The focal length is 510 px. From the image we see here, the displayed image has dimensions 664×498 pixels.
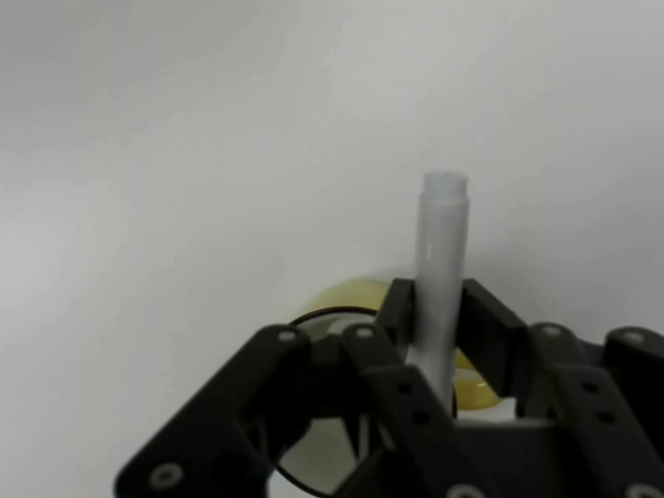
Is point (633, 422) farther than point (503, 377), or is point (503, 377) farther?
point (503, 377)

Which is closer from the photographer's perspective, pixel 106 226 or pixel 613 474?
pixel 613 474

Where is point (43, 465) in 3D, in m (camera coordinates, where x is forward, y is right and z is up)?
(0.350, -0.196, -0.147)

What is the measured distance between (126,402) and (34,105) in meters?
0.195

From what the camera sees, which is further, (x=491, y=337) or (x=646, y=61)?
(x=646, y=61)

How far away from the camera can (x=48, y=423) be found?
1.133 ft

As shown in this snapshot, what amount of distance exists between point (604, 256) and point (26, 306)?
14.18 inches

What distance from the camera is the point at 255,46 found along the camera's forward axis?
0.963ft

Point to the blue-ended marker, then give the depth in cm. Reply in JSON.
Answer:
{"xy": [443, 238], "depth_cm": 14.7}

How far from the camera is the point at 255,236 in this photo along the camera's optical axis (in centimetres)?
31.1

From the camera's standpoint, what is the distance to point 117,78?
30.4 centimetres

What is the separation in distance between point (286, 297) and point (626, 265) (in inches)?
8.00

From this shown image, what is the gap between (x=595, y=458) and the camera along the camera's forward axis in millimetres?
76

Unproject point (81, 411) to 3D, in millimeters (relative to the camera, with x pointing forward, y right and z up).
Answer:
(341, -166, -108)

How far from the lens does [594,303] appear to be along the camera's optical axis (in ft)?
0.979

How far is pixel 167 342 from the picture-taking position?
0.328 meters

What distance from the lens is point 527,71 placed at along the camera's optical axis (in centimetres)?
28.1

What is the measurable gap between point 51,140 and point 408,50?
0.220 m
